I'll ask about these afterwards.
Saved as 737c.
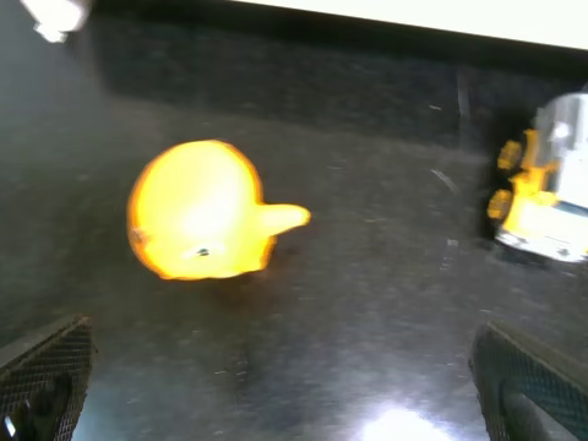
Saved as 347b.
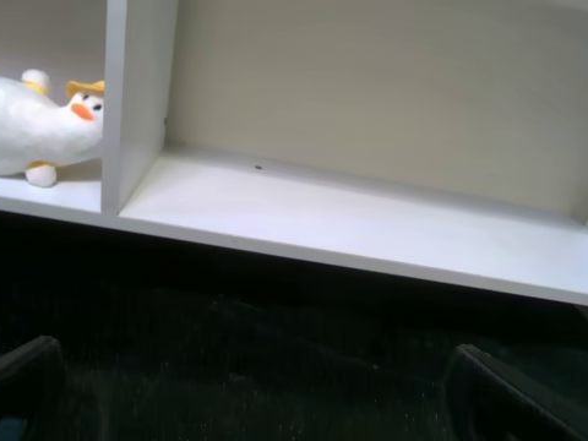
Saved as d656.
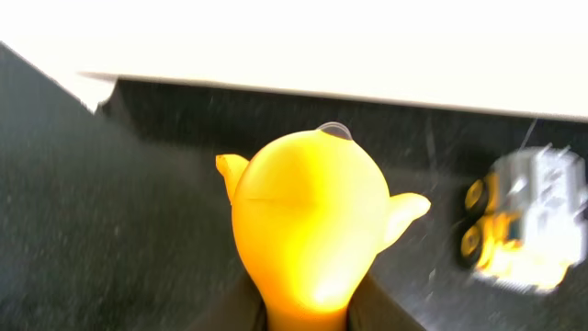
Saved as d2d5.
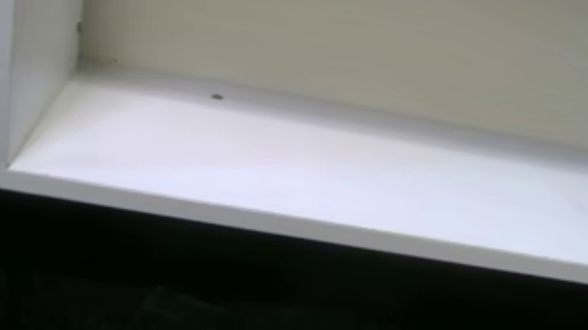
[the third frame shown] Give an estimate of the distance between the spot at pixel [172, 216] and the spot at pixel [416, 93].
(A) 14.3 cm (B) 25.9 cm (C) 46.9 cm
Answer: B
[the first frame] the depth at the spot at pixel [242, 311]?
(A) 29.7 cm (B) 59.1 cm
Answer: A
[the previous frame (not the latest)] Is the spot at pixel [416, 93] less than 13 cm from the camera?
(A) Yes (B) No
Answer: B
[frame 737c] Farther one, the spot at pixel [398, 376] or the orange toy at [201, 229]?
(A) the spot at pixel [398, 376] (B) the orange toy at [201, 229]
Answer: A
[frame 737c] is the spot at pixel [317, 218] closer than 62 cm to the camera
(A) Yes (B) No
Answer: A
